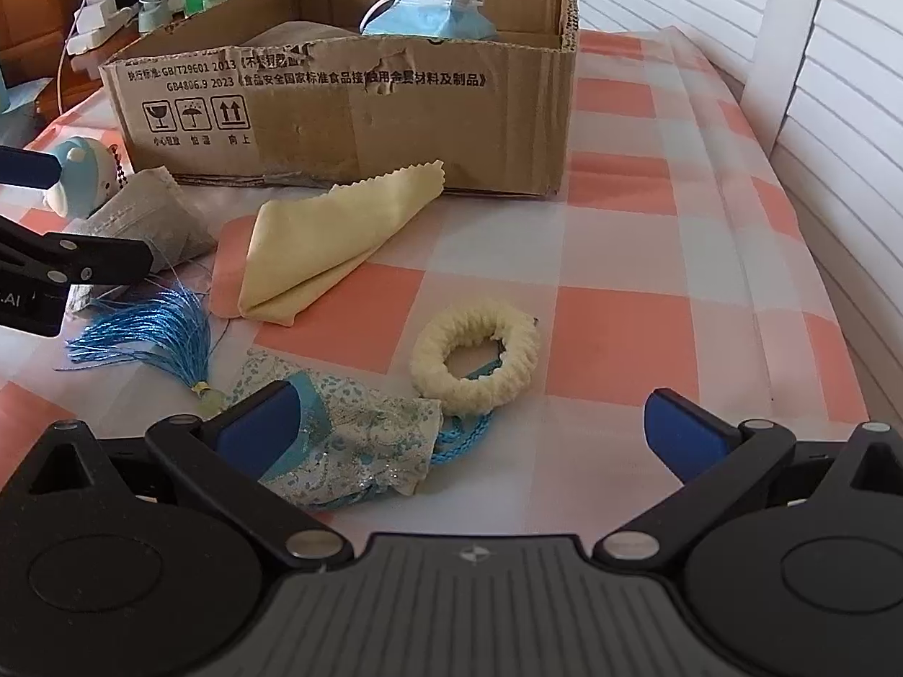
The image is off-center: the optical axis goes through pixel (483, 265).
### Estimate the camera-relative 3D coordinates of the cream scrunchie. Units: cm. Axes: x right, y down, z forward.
(-0.3, 2.1, 19.2)

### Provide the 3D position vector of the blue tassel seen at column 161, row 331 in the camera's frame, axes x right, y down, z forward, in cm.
(-12.7, 2.7, 19.1)

